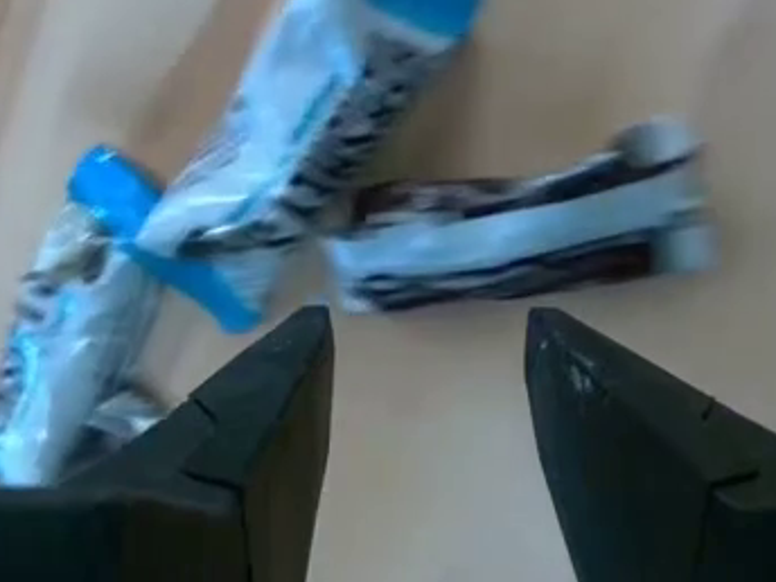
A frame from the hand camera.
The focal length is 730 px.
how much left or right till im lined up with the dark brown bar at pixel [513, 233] 1.6 cm to the right
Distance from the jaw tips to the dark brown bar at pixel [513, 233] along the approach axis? 2.7 cm
